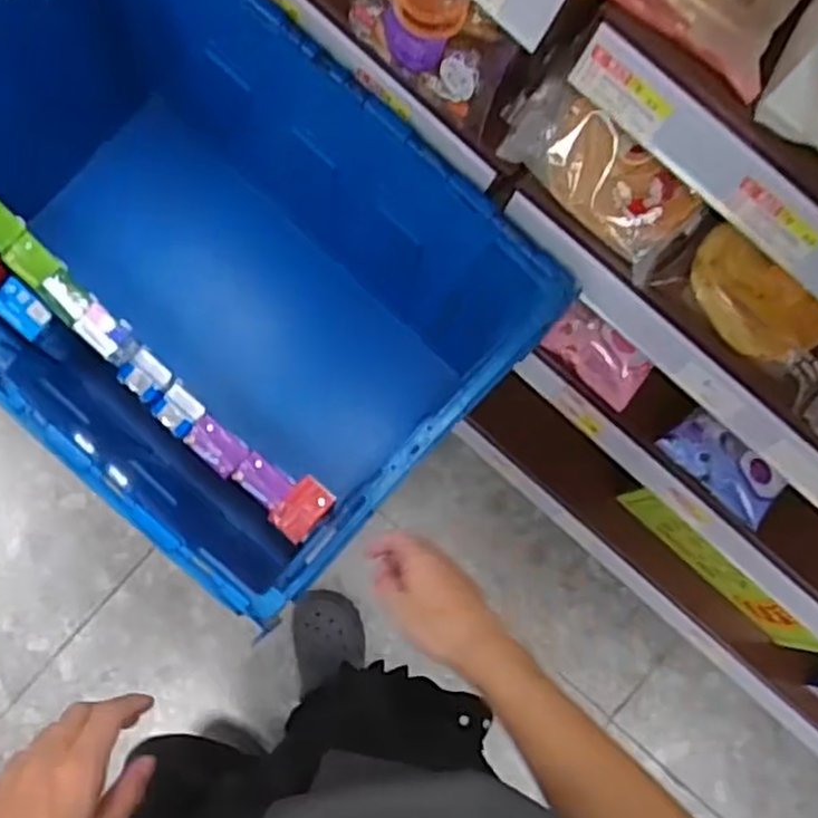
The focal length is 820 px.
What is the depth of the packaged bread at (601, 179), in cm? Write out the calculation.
Edges: (521, 100), (677, 242)
Real size ≈ 17.3 cm
Apparent size = sqrt((677 - 521)^2 + (242 - 100)^2) = 211 px
Depth = focal length * real size / apparent size = 820 * 17.3 / 211 = 67.2 cm
